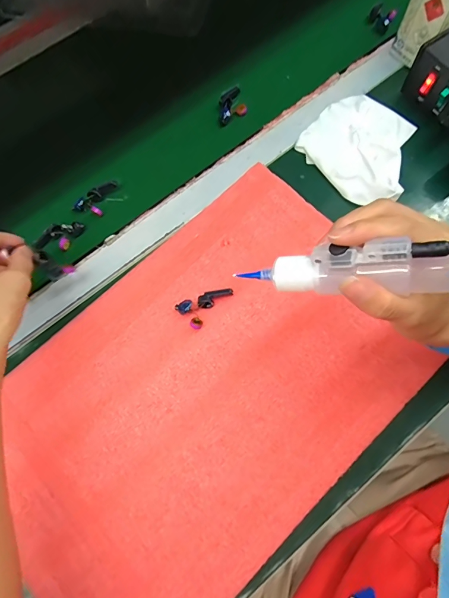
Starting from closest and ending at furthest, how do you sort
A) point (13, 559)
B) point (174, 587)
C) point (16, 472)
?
point (13, 559), point (174, 587), point (16, 472)

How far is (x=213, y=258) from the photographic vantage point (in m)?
0.37

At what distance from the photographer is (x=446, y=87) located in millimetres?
379

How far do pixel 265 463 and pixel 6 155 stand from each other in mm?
817

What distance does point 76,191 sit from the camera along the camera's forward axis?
2.803ft

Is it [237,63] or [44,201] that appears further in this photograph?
[237,63]

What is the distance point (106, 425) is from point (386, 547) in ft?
0.79

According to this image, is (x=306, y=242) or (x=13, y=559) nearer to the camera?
(x=13, y=559)

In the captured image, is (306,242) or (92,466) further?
(306,242)

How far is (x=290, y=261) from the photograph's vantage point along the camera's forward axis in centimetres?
24.1

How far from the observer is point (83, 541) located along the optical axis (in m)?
0.30

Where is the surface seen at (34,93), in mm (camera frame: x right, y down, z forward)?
(-388, -420, 756)

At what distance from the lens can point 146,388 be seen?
0.34 meters

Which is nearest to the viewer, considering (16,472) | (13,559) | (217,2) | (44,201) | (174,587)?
(13,559)

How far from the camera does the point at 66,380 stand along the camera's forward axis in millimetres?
348

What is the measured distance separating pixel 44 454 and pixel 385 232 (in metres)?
0.33

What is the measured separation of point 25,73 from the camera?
2.400ft

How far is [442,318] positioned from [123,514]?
0.29 metres

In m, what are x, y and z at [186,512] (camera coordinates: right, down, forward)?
(-0.032, 0.176, 0.305)

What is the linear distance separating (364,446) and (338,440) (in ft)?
0.07

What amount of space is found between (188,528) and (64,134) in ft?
2.75

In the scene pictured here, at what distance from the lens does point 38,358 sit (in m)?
0.36

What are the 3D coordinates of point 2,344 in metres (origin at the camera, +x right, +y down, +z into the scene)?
(-0.152, 0.031, 0.253)
